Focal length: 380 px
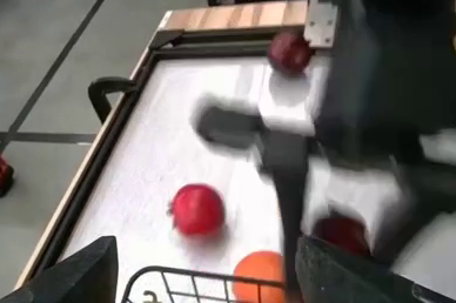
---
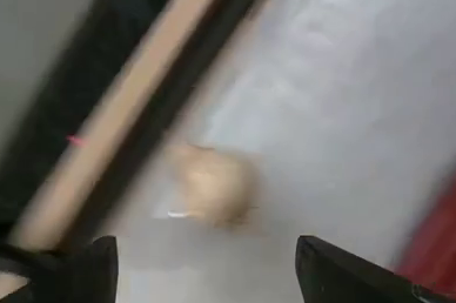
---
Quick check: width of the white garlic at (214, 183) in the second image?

Probably around 0.041m.

